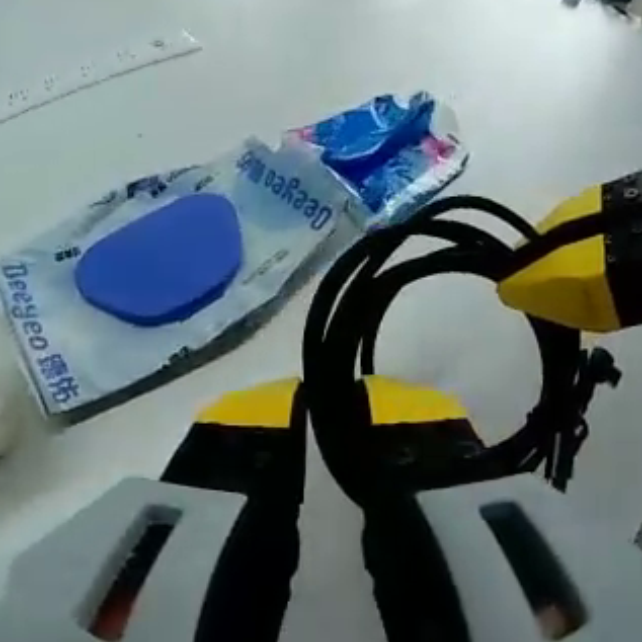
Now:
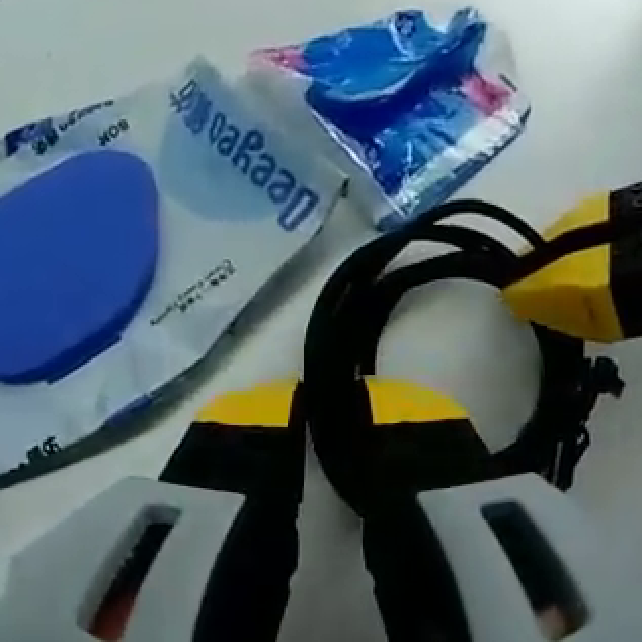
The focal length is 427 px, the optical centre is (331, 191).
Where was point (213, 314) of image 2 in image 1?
[278, 275]
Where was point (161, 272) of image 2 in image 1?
[245, 258]
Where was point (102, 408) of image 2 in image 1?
[218, 326]
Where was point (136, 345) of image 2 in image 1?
[235, 295]
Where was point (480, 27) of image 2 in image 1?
[430, 103]
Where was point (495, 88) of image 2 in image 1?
[443, 143]
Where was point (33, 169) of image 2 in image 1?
[151, 205]
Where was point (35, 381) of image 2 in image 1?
[171, 322]
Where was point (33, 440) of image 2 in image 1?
[172, 350]
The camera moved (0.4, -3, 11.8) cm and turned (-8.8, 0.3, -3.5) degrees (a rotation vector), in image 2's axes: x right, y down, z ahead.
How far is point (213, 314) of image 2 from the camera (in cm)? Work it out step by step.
Match in image 1: (278, 275)
Lens distortion: too large to triangulate
Depth: about 12.5 cm
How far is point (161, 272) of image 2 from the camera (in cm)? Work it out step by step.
Match in image 1: (245, 258)
Lens distortion: too large to triangulate
Depth: about 13.7 cm
